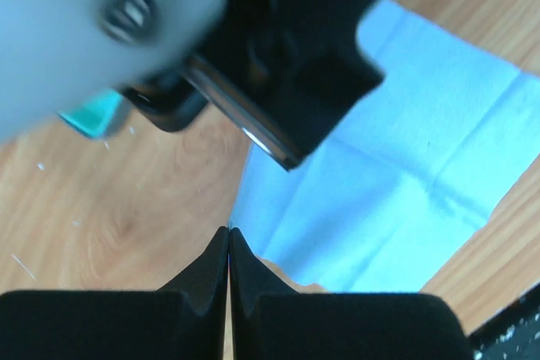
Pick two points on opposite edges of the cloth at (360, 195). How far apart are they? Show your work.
Real size ≈ 13.6 cm
Edges: (291, 276), (483, 52)
Apparent size = √((483 − 291)² + (276 − 52)²) = 295 px
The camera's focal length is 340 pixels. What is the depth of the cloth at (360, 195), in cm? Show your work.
Distance = focal length × real size / apparent size = 340 × 13.6 / 295 = 15.7 cm
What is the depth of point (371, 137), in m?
0.160
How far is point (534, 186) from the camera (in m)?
0.149
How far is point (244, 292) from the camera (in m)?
0.075
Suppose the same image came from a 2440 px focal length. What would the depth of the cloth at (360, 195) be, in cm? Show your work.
Distance = focal length × real size / apparent size = 2440 × 13.6 / 295 = 112.5 cm
